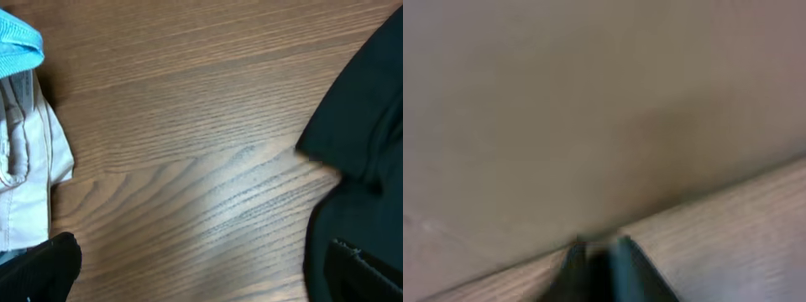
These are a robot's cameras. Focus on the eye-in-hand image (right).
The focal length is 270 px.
Q1. Distance from camera to the spot at column 690, row 272 minus distance to the plain tan wall at pixel column 587, row 100: what is it (millimetres)? No need to be exact. Say it as you would aloud.
A1. fifty-seven millimetres

Q2. quick q: the spot at column 506, row 70 under 300 millimetres from the cam? Yes or no?
A2. yes

Q3. Roughly how much farther back than the spot at column 770, row 98 is the spot at column 511, row 284 (millimetres)? No need to be exact. Say it as you would aloud.
A3. eighty-one millimetres

Q4. What's the distance from my viewpoint to the spot at column 563, row 217 (millimetres)? No need to be exact. Say it as you would aloud.
A4. two hundred fifty millimetres

